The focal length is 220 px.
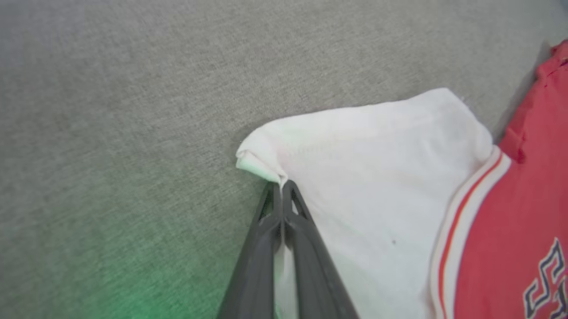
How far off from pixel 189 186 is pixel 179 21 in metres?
0.099

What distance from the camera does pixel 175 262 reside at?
0.324 ft

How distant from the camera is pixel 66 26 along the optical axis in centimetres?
11.3

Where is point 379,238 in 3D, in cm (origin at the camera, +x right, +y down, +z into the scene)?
(5.5, 4.9, 12.4)

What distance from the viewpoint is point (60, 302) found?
0.085 m

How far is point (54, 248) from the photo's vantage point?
8.9cm

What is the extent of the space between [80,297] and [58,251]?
0.072 feet

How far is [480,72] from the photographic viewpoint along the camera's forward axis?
0.186 meters

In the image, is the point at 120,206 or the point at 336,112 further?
the point at 336,112

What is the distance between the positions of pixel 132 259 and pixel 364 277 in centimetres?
11.5

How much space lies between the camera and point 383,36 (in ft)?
0.546

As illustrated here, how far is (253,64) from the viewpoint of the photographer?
134 millimetres

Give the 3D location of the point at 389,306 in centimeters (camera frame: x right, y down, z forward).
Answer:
(5.8, 8.4, 11.6)

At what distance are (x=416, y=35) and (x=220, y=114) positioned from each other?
17.1cm

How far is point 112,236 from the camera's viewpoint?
96 millimetres

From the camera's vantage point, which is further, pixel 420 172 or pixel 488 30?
pixel 488 30

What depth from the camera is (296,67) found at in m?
0.140

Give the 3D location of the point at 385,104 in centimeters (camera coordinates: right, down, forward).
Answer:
(6.9, -3.2, 14.7)

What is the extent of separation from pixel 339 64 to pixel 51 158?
0.167m

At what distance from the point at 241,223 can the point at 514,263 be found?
0.612 feet

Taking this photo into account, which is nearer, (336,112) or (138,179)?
(138,179)

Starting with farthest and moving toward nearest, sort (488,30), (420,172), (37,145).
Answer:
(488,30)
(420,172)
(37,145)

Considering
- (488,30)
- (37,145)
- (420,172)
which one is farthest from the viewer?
(488,30)
